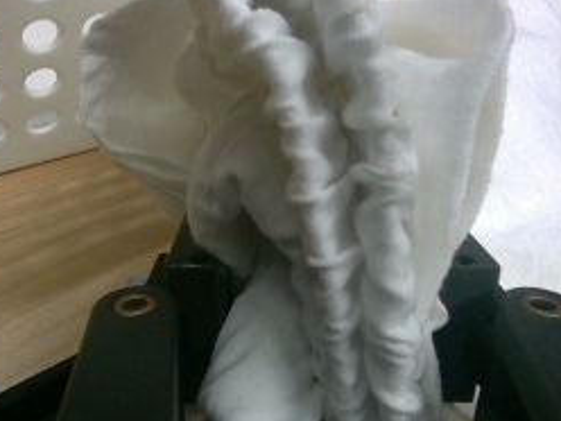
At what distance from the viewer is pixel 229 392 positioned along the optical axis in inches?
2.73

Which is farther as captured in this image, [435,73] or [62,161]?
[62,161]

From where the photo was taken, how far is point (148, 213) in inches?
6.31

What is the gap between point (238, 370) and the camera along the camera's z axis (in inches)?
2.81

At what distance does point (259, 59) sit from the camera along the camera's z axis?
0.063 m

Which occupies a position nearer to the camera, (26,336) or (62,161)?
(26,336)

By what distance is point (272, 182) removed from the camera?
0.070m

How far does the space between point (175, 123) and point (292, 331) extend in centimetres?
4.2

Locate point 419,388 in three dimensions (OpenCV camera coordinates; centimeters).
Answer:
(1.9, 2.4, 6.7)

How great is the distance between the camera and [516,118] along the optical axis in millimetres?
135

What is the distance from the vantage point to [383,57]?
0.195 ft

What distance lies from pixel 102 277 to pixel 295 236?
93mm

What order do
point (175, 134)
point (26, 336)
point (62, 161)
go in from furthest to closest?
point (62, 161) > point (26, 336) > point (175, 134)

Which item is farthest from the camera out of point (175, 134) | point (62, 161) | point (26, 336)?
point (62, 161)

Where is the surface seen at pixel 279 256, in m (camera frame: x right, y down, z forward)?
(0.000, 0.007, 0.079)

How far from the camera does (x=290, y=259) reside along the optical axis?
7.2cm

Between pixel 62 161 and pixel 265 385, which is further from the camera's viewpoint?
pixel 62 161

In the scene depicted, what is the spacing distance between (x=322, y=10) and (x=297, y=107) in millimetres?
12

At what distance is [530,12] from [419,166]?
0.389 feet

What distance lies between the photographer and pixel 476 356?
3.06 inches

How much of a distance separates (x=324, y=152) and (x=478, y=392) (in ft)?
0.157

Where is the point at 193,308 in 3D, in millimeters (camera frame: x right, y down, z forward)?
(-14, 16, 79)

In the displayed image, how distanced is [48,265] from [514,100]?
13.8cm
